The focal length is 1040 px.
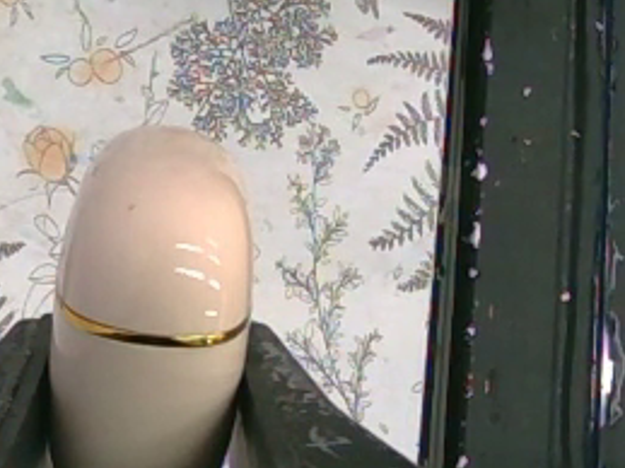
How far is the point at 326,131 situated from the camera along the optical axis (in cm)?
39.8

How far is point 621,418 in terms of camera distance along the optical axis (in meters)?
0.436

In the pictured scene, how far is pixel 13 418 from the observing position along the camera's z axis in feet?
0.334

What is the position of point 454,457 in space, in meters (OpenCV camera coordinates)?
(0.051, 0.083, 0.402)

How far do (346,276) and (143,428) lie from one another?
28.2 cm

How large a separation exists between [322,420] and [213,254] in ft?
0.069

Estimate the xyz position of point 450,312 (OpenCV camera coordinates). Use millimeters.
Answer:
(51, 30, 411)

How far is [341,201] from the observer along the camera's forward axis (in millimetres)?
396

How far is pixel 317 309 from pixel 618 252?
14.2 cm

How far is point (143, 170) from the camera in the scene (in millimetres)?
114

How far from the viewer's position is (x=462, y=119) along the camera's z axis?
42.8cm

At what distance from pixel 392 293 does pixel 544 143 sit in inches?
3.84

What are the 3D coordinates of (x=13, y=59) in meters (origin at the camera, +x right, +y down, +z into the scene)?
(-0.103, -0.060, 0.344)

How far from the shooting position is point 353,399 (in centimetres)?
38.5

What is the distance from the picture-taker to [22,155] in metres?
0.341

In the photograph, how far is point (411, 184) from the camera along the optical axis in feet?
1.351
